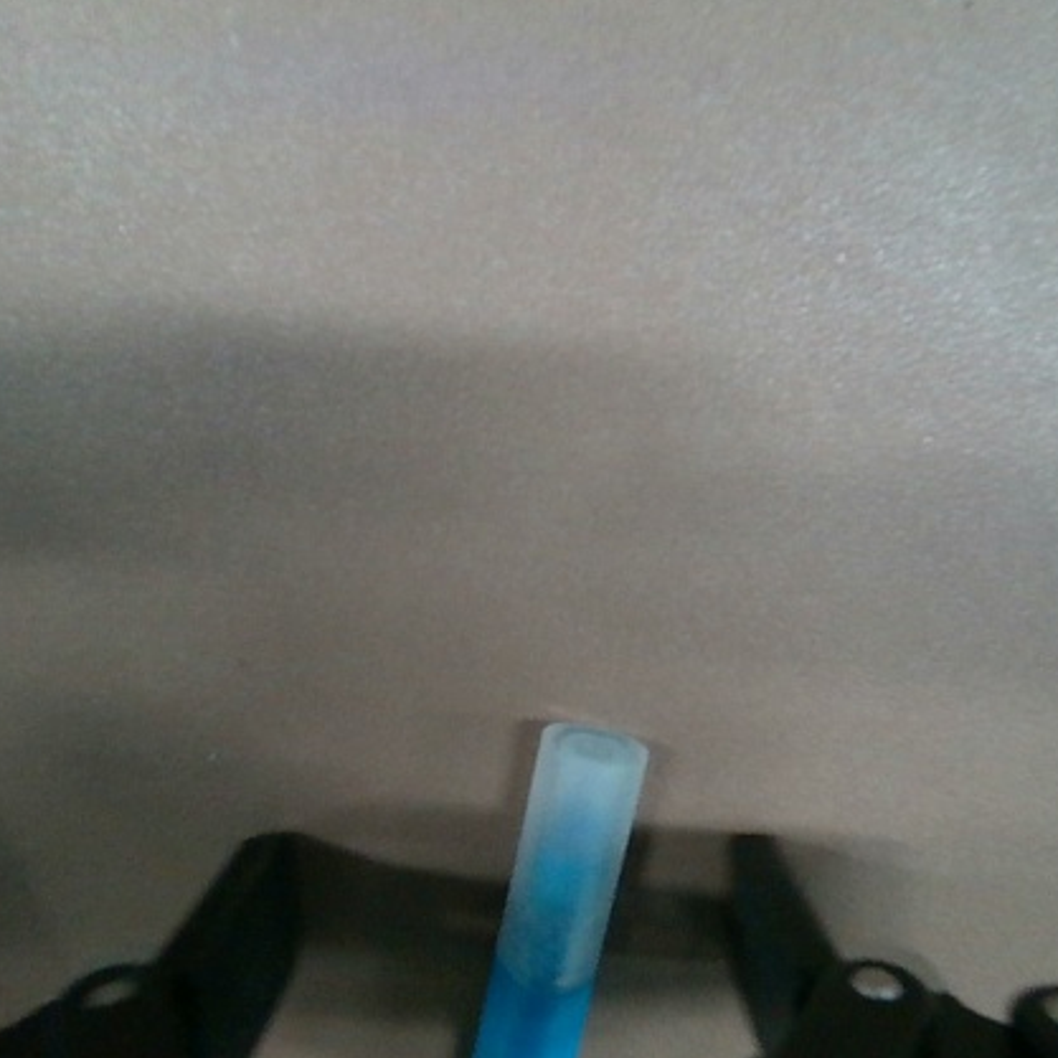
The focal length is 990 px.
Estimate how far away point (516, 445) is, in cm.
13.4
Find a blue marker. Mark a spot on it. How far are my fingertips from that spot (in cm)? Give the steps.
Where the fingertips would meet: at (509, 871), depth ≈ 16.4 cm
Blue marker: at (556, 919), depth ≈ 13.2 cm
Ahead = object depth - fingertip depth = 13.2 - 16.4 = -3.2 cm
Right of the fingertips ≈ 0.8 cm
Down from the fingertips ≈ -0.5 cm
Straight-line distance = sqrt(ahead^2 + right^2 + down^2) = sqrt((-3.2)^2 + 0.8^2 + (-0.5)^2) = 3.3 cm
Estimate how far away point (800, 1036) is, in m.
0.10
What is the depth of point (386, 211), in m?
0.13
